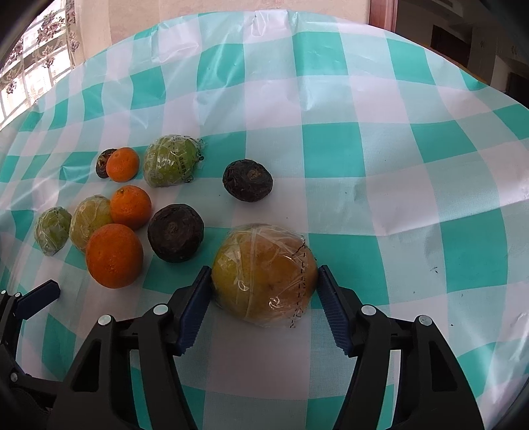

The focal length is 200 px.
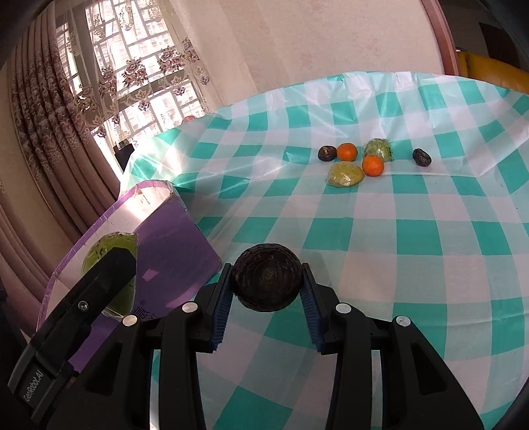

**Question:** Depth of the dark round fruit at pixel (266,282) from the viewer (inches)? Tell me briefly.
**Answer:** Looking through the camera, the dark round fruit at pixel (266,282) is about 4.1in away.

